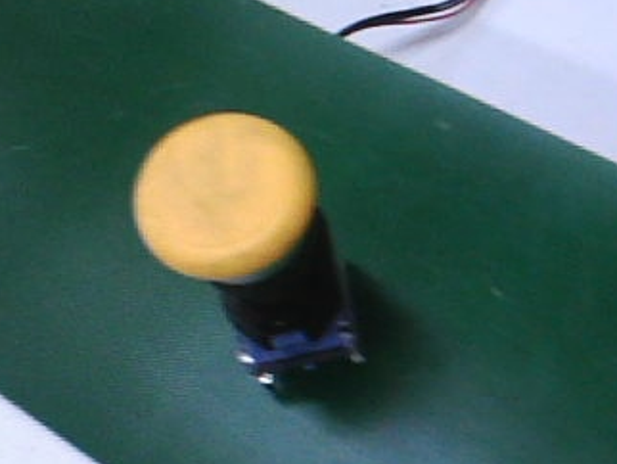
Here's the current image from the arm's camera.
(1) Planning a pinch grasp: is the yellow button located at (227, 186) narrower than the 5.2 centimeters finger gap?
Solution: Yes
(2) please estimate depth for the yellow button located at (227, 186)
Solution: Roughly 0.163 meters from the viewpoint.
